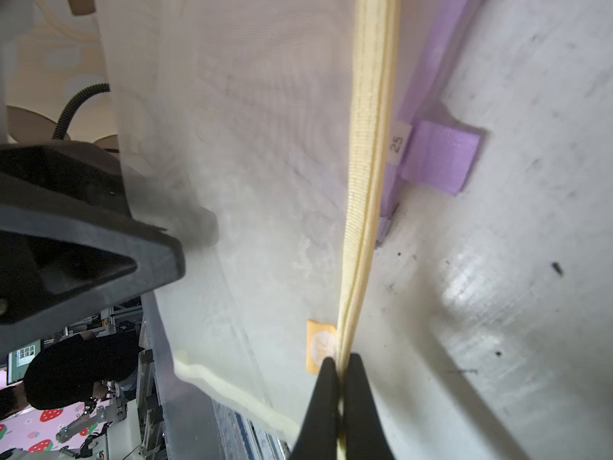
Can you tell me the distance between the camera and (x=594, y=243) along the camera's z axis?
2.19 inches

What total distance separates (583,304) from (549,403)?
0.099 ft

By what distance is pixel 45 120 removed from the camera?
555 millimetres

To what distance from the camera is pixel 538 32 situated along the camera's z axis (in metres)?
0.059

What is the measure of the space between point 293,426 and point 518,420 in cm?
14.8

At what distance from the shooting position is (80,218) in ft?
0.384

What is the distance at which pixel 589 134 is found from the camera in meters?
0.054

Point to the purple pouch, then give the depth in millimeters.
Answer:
[440, 159], 82 millimeters

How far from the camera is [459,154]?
0.077 meters

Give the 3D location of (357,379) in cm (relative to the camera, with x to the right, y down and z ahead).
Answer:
(1.6, 4.4, 8.0)

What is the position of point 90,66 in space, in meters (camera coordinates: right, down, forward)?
(-0.400, -0.285, 0.528)

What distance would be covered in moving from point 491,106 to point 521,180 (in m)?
0.022

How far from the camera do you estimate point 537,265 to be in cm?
6.6

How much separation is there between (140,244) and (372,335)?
0.113 meters

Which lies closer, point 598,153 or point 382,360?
point 598,153

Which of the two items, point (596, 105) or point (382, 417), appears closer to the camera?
point (596, 105)

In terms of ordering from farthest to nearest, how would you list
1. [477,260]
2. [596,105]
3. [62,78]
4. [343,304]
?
1. [62,78]
2. [343,304]
3. [477,260]
4. [596,105]

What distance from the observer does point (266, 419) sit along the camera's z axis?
0.693ft
